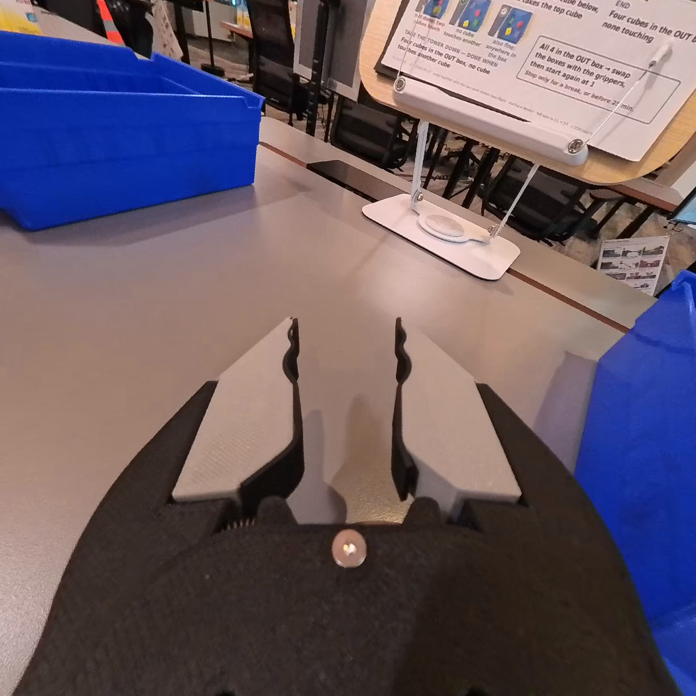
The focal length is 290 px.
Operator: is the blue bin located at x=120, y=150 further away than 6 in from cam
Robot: Yes.
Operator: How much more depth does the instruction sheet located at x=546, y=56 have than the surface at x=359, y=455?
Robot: 3.6 in.
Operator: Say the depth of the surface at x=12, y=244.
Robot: 9.6 in.
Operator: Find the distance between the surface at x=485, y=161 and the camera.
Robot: 83.3 in.
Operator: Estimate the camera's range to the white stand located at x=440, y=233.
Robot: 17.0 in.
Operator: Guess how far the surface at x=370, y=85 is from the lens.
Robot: 13.7 in.
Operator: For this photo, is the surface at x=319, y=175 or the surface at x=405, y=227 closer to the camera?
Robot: The surface at x=405, y=227.
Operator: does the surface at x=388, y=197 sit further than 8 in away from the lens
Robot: Yes.
